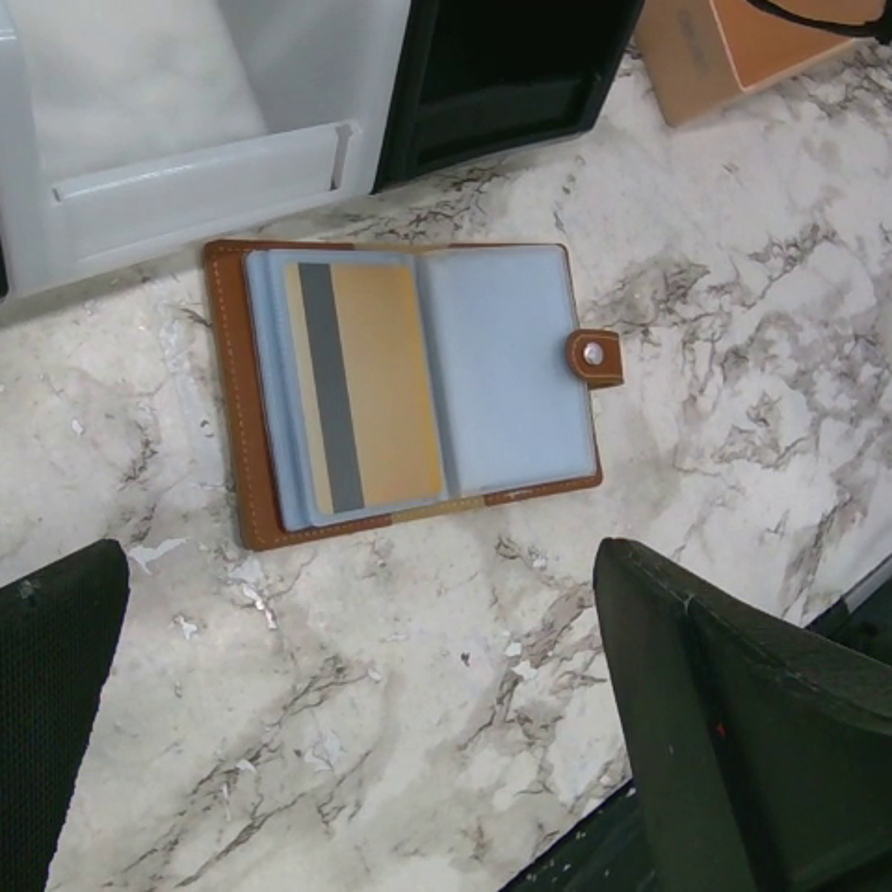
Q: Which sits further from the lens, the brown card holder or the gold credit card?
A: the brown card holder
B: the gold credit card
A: A
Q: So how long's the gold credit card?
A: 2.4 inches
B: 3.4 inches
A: B
